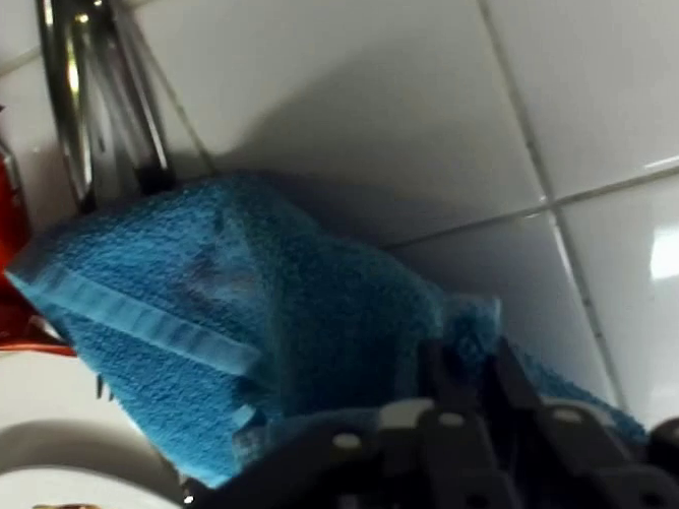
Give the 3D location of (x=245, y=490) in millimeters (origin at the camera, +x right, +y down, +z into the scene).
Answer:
(-13, 34, 105)

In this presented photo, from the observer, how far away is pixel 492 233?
262 mm

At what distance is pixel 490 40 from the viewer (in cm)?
23.0

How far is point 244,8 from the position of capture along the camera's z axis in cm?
24.6

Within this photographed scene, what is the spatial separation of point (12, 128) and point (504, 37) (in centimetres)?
19.0

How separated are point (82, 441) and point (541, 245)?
259 millimetres

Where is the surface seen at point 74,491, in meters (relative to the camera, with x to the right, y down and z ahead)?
(-0.137, 0.122, 0.378)

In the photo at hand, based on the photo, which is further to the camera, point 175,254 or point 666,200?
point 666,200

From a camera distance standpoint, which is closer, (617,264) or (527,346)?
(617,264)

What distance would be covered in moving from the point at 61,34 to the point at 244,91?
65 mm

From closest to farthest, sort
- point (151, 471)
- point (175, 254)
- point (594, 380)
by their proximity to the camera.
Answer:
point (175, 254) → point (594, 380) → point (151, 471)

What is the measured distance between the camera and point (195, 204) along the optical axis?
0.732 feet

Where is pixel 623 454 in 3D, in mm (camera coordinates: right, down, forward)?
(44, 31, 113)

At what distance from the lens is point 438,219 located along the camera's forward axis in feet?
0.869

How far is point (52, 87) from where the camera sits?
268mm

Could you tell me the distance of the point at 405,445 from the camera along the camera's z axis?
125mm

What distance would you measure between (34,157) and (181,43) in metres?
0.086

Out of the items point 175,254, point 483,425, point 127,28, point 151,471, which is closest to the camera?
point 483,425

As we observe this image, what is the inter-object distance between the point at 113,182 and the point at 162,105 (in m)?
0.039

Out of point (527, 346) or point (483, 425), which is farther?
point (527, 346)

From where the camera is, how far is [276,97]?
258 millimetres

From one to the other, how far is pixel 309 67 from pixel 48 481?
0.260m

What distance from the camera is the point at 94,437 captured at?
37.9 centimetres
